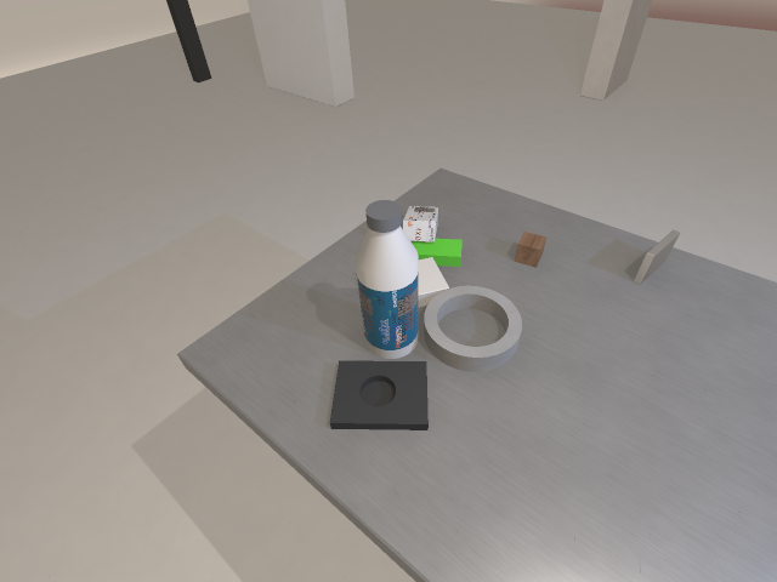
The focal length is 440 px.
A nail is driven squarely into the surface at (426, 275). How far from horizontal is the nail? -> 90°
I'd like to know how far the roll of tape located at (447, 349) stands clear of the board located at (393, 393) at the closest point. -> 16 mm
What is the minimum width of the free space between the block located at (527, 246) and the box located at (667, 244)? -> 111 mm
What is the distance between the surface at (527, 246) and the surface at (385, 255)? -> 244 mm
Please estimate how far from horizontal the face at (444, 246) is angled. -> 0°
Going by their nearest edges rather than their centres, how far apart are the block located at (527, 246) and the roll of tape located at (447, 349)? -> 88 mm
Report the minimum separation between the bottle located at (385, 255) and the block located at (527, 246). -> 173 mm
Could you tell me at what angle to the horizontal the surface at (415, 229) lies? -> 72°
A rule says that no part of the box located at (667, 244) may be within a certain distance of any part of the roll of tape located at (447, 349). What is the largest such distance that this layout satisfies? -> 169 mm
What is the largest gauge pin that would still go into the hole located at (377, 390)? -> 35 mm
